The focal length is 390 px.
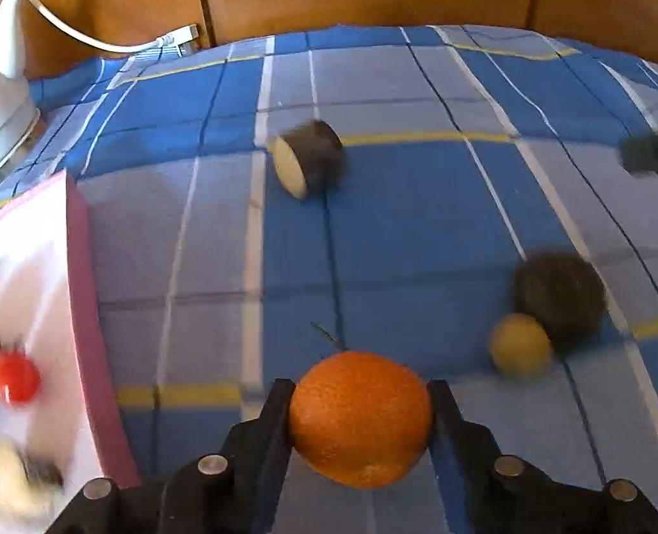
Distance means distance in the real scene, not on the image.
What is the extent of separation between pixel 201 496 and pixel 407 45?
386mm

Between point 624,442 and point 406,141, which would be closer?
point 624,442

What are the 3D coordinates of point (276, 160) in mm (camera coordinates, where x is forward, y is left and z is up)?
(209, 29, 58)

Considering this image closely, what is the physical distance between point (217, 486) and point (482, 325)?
12.9cm

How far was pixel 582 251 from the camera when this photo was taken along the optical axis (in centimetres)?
18.1

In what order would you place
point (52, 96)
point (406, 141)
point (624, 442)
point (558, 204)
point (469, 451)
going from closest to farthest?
1. point (469, 451)
2. point (624, 442)
3. point (558, 204)
4. point (406, 141)
5. point (52, 96)

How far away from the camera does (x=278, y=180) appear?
8.78 inches

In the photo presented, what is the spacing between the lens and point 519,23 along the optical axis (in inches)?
15.32

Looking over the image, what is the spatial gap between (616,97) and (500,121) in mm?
165

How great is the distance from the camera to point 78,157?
25.4 centimetres

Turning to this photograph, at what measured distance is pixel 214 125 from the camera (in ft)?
0.858

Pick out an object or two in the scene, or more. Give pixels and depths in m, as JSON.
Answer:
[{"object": "cut dark fruit", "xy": [307, 158], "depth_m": 0.191}, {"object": "dark round fruit", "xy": [559, 302], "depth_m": 0.140}, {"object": "small yellowish fruit", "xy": [520, 345], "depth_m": 0.133}, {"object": "pink-rimmed white tray", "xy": [80, 289], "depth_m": 0.154}]

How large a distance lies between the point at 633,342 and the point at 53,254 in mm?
318

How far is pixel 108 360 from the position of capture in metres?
0.156

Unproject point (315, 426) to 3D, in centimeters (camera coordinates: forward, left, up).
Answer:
(8.7, 0.3, -3.7)

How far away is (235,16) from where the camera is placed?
14.62 inches

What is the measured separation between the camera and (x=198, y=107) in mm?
281

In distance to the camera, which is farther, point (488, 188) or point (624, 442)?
point (488, 188)
